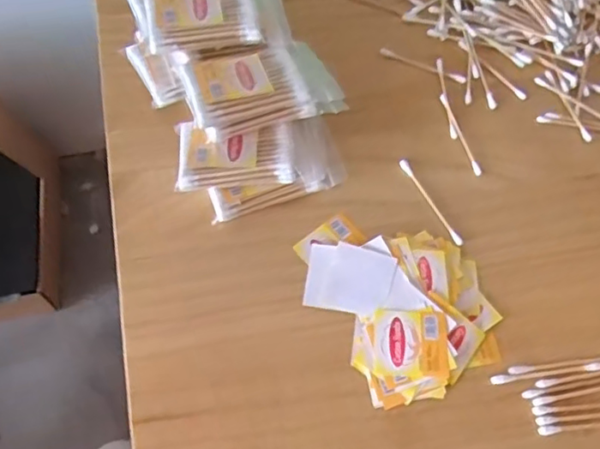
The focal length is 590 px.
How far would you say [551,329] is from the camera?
362 mm

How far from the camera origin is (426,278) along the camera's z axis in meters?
0.37

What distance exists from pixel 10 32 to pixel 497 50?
0.85 meters

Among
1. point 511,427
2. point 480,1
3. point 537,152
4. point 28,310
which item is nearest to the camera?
point 511,427

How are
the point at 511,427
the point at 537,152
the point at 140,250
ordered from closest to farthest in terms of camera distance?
the point at 511,427
the point at 140,250
the point at 537,152

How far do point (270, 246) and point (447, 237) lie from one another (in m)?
0.12

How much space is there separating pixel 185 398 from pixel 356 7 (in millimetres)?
340

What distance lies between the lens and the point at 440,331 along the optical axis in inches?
13.79

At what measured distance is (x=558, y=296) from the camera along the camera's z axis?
37.4 centimetres

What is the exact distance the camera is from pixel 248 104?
0.36 meters

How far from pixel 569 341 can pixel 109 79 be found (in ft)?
1.18

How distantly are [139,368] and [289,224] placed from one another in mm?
128

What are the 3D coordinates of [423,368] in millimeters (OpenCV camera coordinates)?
(72, 83, 341)

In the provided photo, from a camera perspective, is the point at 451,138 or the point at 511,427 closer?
the point at 511,427

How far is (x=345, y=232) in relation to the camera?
389 millimetres

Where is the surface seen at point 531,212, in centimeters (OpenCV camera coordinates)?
(15.8, -0.8, 40.1)

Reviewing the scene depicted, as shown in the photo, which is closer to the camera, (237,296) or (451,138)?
(237,296)

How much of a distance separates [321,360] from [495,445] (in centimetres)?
10.6

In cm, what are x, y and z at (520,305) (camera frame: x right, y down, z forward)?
(13.9, 5.1, 36.9)

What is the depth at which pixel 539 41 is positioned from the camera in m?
0.47

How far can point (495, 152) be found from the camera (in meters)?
0.42

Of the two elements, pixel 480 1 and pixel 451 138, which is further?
pixel 480 1

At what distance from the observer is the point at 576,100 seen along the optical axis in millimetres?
452
